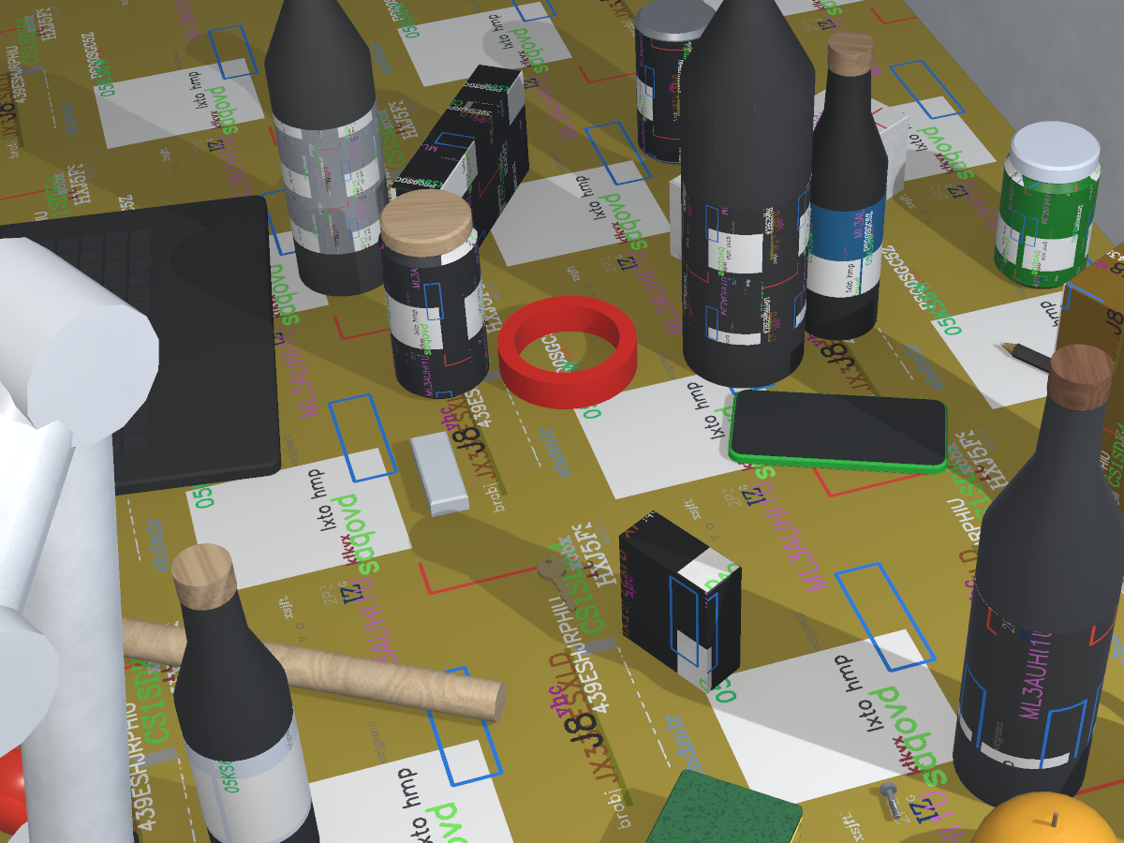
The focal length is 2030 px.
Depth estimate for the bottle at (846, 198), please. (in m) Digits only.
1.39
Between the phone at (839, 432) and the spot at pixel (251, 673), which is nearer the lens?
spot at pixel (251, 673)
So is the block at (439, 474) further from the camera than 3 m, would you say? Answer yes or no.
no
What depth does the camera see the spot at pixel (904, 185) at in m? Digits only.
1.62
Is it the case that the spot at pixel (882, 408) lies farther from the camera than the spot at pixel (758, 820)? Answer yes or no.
yes
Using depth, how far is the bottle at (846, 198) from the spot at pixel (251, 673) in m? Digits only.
0.58
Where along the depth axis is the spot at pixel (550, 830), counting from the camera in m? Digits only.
1.16
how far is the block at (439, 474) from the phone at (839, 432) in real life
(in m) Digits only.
0.28
